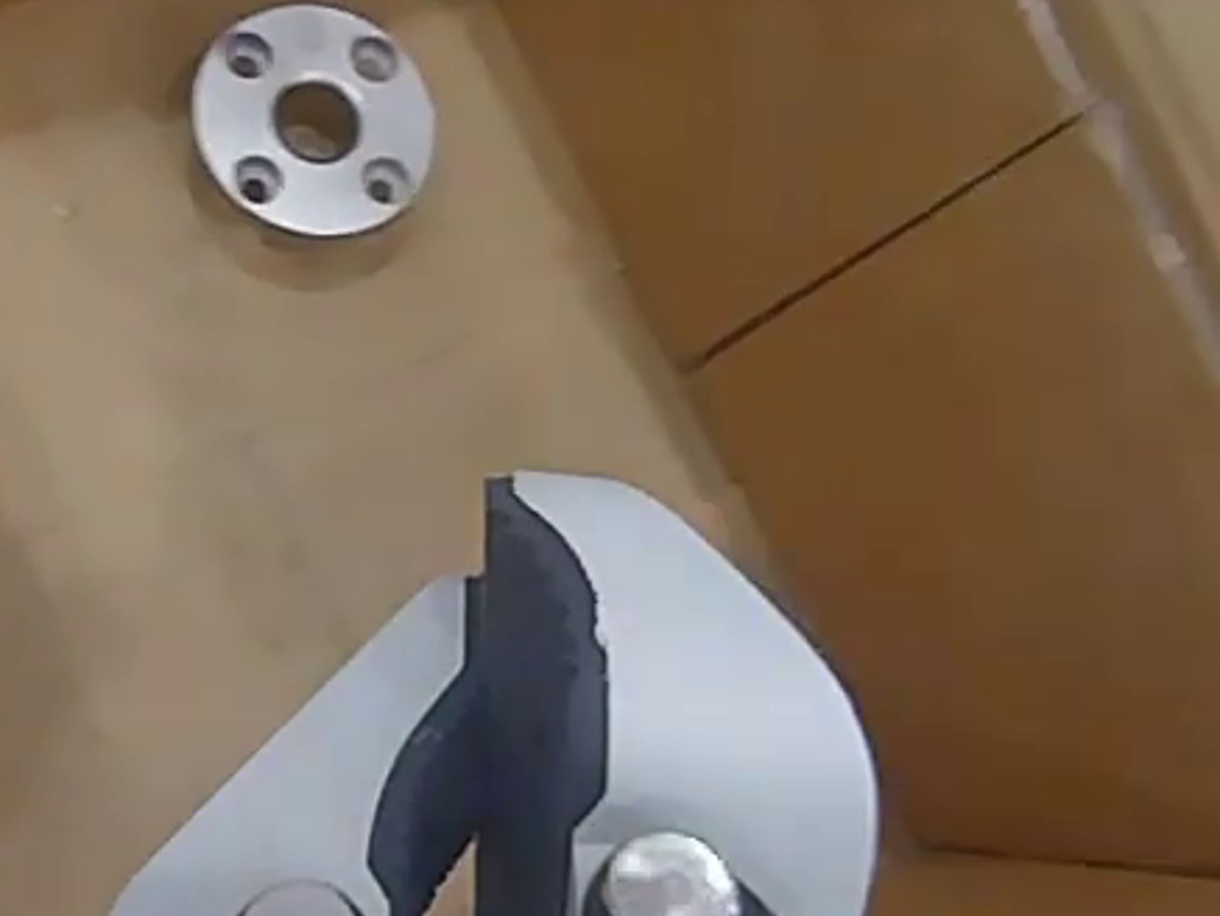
**Hey, quick question: would the round metal flange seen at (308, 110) be narrow enough for the gripper if the fingers open to 3 inches? (yes/no)**
yes

**Without touching the camera, which way should the round metal flange be moved sideways so that it's centred horizontally in the frame?**
right

